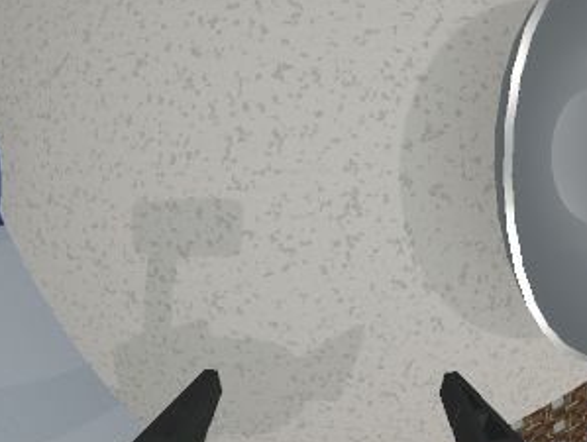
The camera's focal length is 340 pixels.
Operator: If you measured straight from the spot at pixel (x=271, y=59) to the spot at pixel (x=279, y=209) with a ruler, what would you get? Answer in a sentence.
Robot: The Euclidean distance from the spot at pixel (x=271, y=59) to the spot at pixel (x=279, y=209) measures 0.067 metres.
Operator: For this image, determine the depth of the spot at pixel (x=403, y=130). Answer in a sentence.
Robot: As far as I can tell, the spot at pixel (x=403, y=130) is 0.140 metres from the camera.
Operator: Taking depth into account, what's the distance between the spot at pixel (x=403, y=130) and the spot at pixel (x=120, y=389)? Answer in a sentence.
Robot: A straight line from the spot at pixel (x=403, y=130) to the spot at pixel (x=120, y=389) would be 0.240 metres long.
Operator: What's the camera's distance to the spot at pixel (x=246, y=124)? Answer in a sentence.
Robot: The photo places the spot at pixel (x=246, y=124) at a depth of 0.148 metres.
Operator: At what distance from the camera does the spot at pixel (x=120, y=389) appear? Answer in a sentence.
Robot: The spot at pixel (x=120, y=389) is at a depth of 0.202 metres.
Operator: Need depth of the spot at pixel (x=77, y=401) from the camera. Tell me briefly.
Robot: The spot at pixel (x=77, y=401) sits 0.309 metres from the camera.
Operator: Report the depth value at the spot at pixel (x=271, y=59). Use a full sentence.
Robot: The distance between the camera and the spot at pixel (x=271, y=59) comes out to 0.139 metres.
